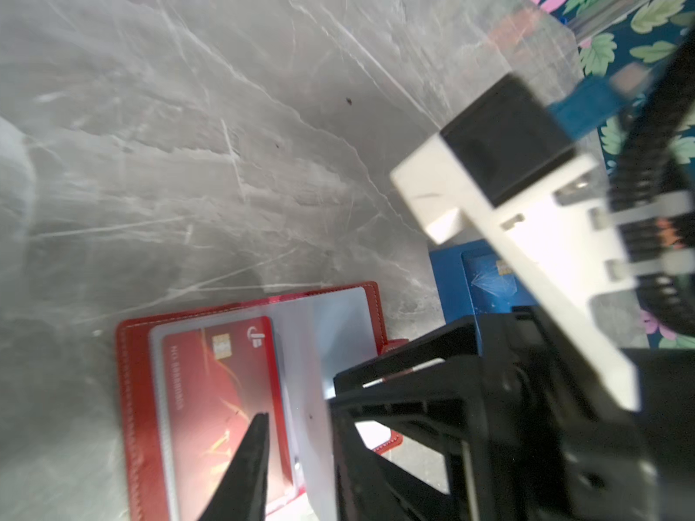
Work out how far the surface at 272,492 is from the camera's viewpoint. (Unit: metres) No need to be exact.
0.15
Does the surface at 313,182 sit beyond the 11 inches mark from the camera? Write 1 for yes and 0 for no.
0
